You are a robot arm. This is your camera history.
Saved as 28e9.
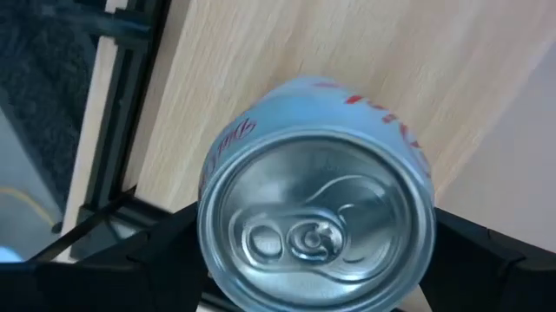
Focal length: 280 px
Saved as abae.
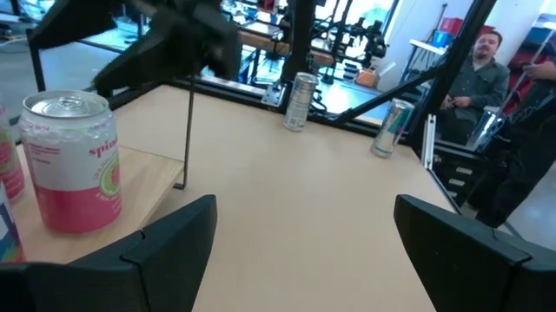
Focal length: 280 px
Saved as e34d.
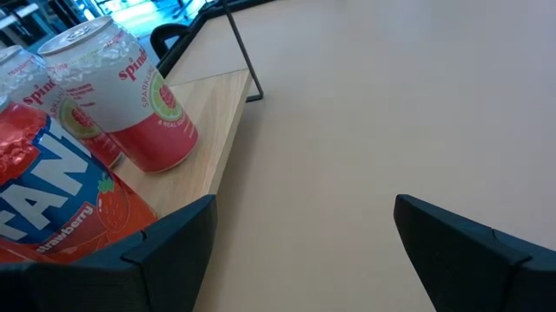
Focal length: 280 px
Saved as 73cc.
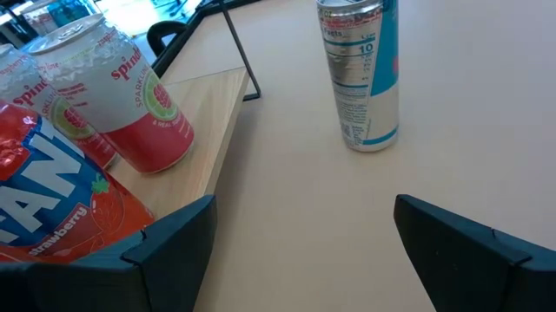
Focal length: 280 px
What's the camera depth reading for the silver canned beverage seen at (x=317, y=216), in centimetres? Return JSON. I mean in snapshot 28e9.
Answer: {"result_cm": 6.9}
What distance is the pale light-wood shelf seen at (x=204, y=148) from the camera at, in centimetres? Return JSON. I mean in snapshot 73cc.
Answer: {"result_cm": 27.0}
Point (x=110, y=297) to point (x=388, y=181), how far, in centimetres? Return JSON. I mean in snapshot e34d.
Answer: {"result_cm": 23.0}
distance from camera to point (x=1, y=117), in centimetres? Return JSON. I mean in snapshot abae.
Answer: {"result_cm": 23.3}
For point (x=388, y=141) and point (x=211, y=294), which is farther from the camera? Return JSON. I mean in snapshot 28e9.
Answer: {"result": "point (x=211, y=294)"}
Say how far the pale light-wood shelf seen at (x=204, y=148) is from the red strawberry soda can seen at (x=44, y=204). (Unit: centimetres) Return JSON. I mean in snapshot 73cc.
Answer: {"result_cm": 14.2}
